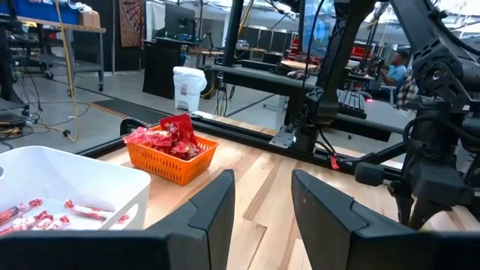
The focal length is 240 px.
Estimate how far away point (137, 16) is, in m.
5.164
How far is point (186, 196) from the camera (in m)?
0.412
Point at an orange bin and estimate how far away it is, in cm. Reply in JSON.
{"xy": [178, 169], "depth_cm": 42.1}
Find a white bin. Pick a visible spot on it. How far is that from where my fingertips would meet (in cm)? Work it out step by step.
Where the fingertips would meet: pixel (264, 179), depth ≈ 11.0 cm
White bin: pixel (189, 77), depth ≈ 362.9 cm
Forward = object depth - fingertip depth = 362.9 - 11.0 = 351.9 cm
Right of the fingertips ≈ -79.8 cm
Down from the fingertips ≈ -91.0 cm
Straight-line distance = √(forward² + right² + down²) = √(351.9² + (-79.8)² + (-91.0)²) = 372.1 cm
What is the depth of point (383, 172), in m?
0.383
